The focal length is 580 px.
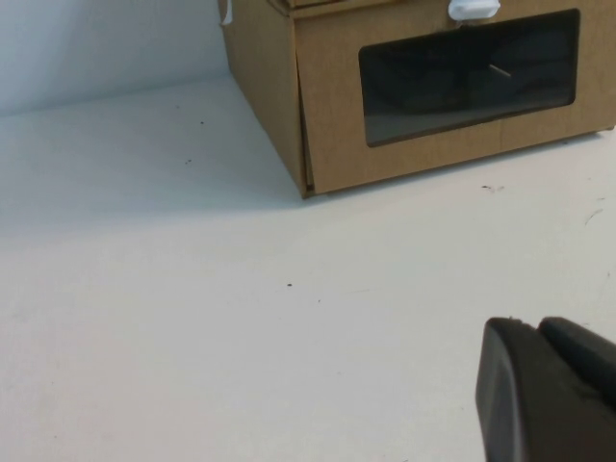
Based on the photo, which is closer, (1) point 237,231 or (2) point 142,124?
(1) point 237,231

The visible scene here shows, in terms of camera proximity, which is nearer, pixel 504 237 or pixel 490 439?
pixel 490 439

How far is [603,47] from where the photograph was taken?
0.433 m

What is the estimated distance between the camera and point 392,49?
39.3 cm

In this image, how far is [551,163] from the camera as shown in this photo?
45.7cm

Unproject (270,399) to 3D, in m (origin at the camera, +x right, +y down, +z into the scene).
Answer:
(-0.015, 0.080, 0.290)

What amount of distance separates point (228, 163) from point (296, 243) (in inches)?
5.43

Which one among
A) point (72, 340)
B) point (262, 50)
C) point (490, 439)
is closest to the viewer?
point (490, 439)

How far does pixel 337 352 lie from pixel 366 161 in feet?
0.558

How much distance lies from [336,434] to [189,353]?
0.315ft

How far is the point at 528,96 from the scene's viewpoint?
0.440 m

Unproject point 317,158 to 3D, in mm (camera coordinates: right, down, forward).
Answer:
(11, -58, 420)

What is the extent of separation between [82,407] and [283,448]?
0.349 ft

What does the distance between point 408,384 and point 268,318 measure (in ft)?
0.298

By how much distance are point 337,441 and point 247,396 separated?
2.04 inches

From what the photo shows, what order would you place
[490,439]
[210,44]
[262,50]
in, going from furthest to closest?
1. [210,44]
2. [262,50]
3. [490,439]

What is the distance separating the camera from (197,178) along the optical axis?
18.98 inches

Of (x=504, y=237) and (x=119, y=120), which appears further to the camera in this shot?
(x=119, y=120)

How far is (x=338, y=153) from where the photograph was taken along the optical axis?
0.422 meters

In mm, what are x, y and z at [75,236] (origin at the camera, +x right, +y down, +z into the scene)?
(-164, -2, 425)

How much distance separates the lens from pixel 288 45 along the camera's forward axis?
15.05 inches

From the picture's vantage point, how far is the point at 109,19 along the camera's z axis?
61.3 cm

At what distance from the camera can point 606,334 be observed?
30.9 cm
